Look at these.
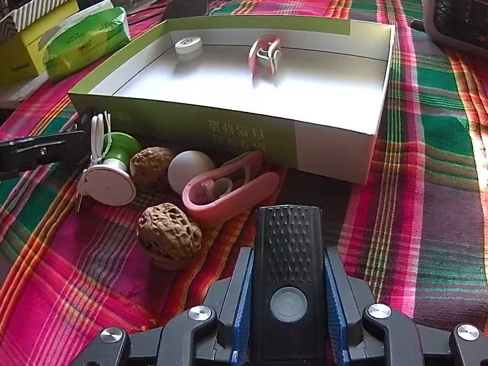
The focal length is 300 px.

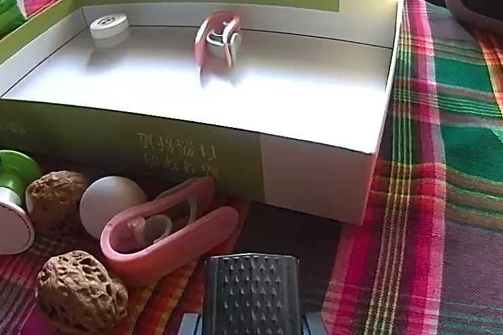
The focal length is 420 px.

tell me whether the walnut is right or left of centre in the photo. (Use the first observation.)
Left.
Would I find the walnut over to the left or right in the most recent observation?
Left.
